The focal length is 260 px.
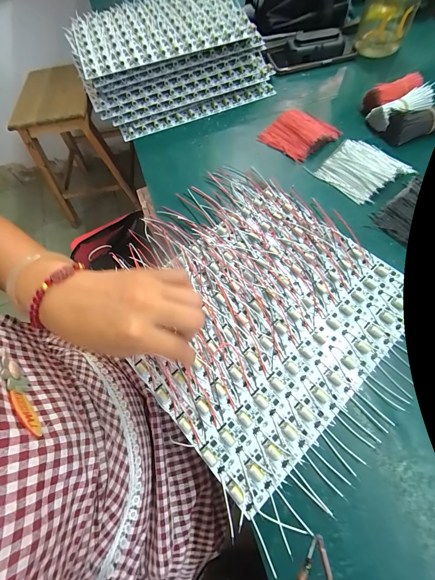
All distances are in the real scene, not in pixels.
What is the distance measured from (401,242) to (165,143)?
39.4cm

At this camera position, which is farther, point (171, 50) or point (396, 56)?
point (396, 56)

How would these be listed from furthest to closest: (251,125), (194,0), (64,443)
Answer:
1. (194,0)
2. (251,125)
3. (64,443)

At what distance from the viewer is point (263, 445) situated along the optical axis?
0.236 m

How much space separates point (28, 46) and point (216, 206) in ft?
4.264

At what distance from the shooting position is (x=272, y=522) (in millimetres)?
212

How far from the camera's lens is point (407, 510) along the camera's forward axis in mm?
211

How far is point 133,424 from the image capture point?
0.309m

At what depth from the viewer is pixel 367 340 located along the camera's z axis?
270mm

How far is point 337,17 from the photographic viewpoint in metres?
0.521

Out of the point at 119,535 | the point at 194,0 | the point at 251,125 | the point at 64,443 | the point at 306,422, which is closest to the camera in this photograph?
the point at 64,443

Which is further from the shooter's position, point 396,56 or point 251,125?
point 396,56

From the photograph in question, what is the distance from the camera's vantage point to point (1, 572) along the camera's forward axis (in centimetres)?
14.2

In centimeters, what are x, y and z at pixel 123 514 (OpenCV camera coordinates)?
(-10.1, 24.1, 27.7)

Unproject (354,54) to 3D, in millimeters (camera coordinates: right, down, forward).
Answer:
(260, -449, 491)

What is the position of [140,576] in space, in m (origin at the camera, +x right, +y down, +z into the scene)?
(-0.089, 0.330, 0.296)

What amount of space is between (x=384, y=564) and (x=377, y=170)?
411 mm

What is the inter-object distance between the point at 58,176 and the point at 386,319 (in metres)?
1.734

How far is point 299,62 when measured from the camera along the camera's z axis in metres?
0.499

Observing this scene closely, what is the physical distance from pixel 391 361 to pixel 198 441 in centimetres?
20.6

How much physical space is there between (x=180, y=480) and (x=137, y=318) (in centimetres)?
24.7

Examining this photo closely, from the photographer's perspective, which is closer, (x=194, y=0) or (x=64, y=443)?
(x=64, y=443)

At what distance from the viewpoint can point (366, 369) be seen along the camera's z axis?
0.257m
